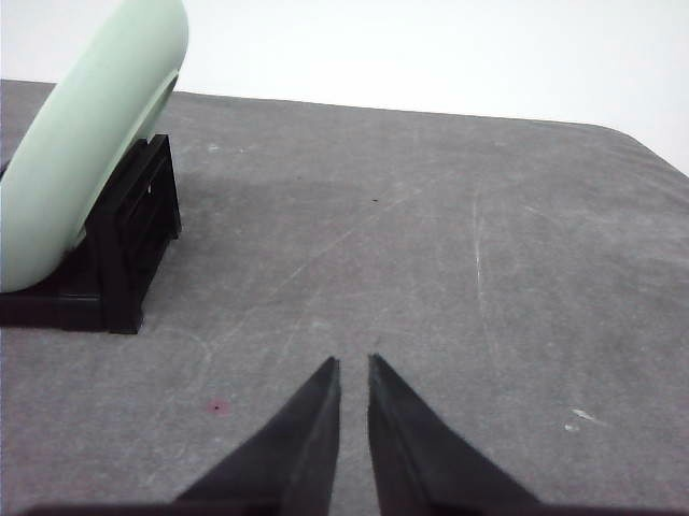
### What depth would a depth sensor at the camera report for the table at (431, 248)? Reply in plain English.
The camera is 39.3 cm from the table at (431, 248).

### Is point (296, 424) more distant from the camera than 20 cm?
no

### how far away is point (642, 326) from the camera in this shot
Reply in plain English.
33.2 cm, roughly.

### Say how far point (33, 473) is from point (283, 77). Reply in plain English.
It comes to 57.3 cm.

### Is point (458, 82) farther from the camera than point (177, 277)?
yes

